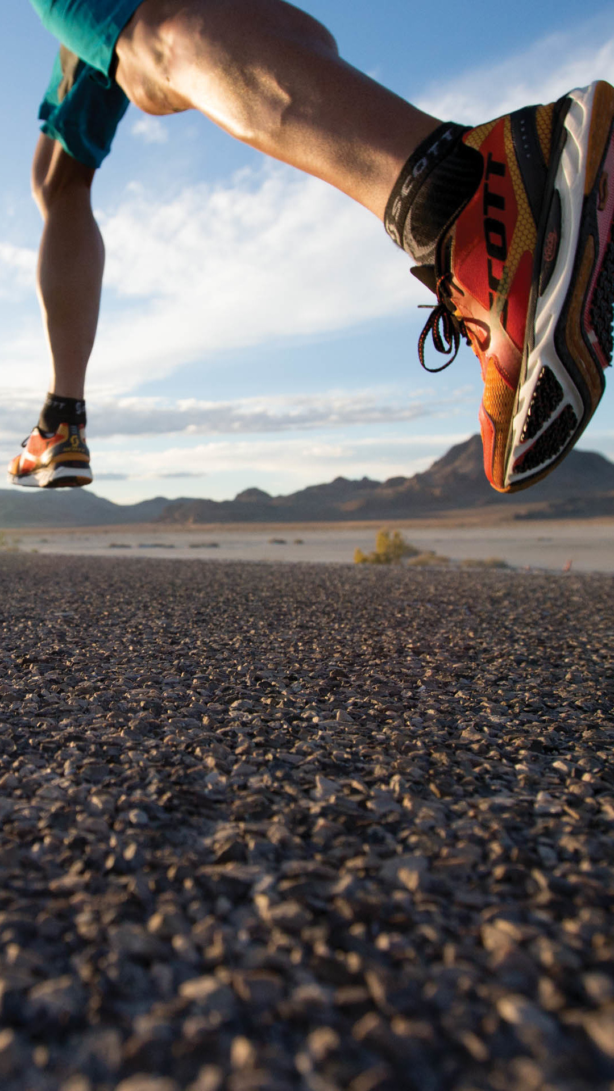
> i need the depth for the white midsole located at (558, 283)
around 55.0 centimeters
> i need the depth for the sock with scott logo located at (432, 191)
around 55.0 centimeters
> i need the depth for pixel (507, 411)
around 59.3 centimeters
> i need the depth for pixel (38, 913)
around 35.3 centimeters
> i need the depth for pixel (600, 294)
around 56.6 centimeters
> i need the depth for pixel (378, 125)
around 54.0 centimeters
